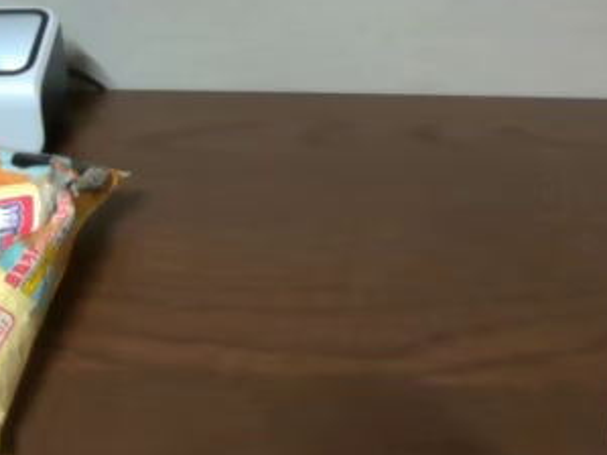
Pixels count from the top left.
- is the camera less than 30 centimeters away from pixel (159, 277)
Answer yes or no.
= no
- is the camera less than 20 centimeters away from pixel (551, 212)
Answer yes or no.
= no
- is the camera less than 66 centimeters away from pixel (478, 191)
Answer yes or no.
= yes
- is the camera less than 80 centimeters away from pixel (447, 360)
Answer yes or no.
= yes
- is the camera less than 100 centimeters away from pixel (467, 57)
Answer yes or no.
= yes
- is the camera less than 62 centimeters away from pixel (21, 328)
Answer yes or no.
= yes
